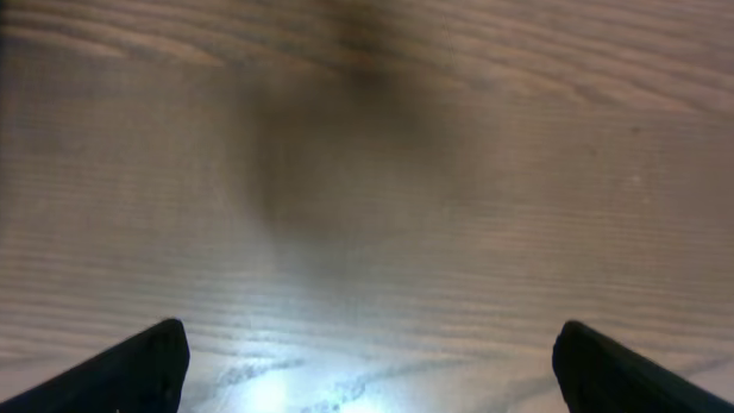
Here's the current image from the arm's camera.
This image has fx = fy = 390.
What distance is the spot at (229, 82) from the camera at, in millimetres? It's roughly 246 millimetres from the lens.
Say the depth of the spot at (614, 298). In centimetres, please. Estimated at 27.1 centimetres.
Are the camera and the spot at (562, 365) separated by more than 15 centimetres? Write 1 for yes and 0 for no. 0
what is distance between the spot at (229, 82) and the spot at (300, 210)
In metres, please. 0.093 metres or so.
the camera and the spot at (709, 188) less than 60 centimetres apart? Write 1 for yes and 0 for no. 1
